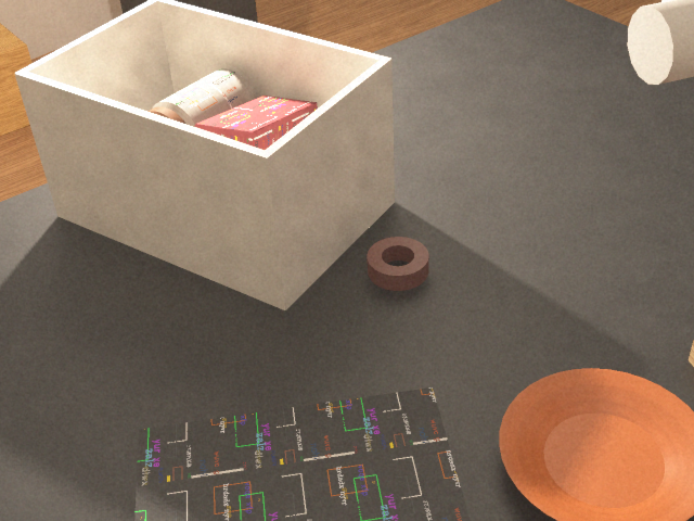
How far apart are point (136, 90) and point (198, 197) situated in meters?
0.247

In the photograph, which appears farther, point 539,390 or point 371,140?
point 371,140

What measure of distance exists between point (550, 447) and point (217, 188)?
36.2 cm

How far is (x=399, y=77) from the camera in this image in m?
1.227

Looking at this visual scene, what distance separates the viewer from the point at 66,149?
0.939 meters

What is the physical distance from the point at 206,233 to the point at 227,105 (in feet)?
0.504

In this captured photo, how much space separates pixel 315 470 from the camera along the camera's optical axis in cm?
72.6

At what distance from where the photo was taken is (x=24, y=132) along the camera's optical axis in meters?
2.594

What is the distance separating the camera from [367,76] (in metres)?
0.880

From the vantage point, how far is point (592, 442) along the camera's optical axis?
74.2 centimetres

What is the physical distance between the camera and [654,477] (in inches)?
28.06

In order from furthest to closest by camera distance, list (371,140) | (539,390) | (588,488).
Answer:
1. (371,140)
2. (539,390)
3. (588,488)

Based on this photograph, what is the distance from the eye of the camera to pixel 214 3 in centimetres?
194.2

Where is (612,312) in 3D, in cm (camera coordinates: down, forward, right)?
(4.8, 86.3, 24.6)

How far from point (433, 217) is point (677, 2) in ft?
1.175

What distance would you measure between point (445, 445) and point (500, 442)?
0.044 metres

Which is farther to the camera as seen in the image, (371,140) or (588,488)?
(371,140)

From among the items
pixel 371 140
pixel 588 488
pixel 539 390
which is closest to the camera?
pixel 588 488

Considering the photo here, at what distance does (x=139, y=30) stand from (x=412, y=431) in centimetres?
54.5

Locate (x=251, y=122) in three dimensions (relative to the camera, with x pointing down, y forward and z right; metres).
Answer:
(-0.129, 0.886, -0.090)

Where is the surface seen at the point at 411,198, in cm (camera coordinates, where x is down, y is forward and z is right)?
(-6.8, 101.8, 7.0)

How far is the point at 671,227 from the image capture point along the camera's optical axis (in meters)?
0.956
